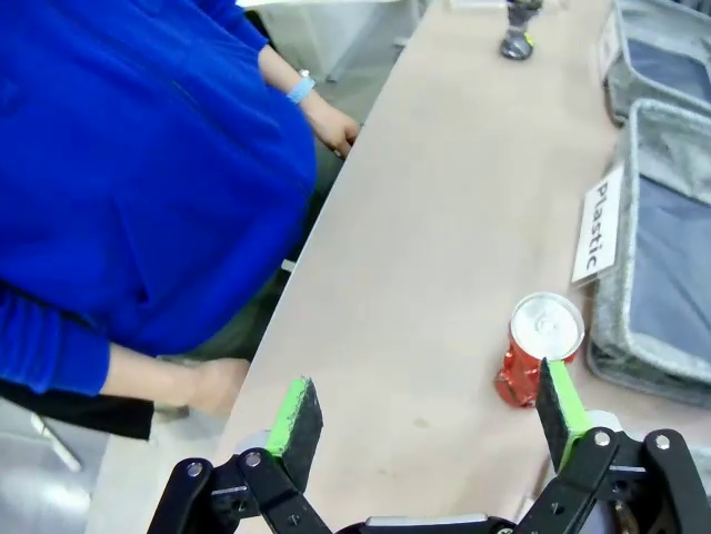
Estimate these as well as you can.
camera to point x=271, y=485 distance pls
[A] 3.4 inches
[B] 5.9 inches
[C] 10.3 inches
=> A
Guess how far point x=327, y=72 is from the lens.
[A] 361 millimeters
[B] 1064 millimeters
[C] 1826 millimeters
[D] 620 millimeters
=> C
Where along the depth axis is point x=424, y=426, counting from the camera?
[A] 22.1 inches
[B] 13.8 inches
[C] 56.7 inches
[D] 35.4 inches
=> B
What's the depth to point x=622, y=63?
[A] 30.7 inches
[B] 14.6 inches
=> B
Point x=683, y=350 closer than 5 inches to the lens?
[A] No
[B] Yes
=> A
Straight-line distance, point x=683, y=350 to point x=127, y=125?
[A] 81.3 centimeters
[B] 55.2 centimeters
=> B
